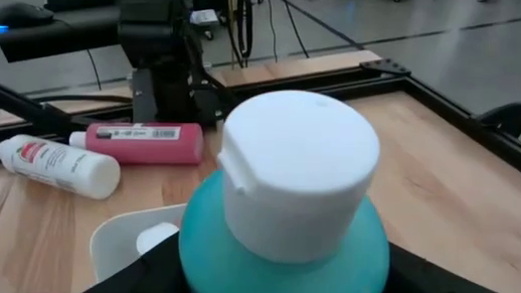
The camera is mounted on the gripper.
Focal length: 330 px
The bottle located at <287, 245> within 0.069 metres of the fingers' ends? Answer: Yep
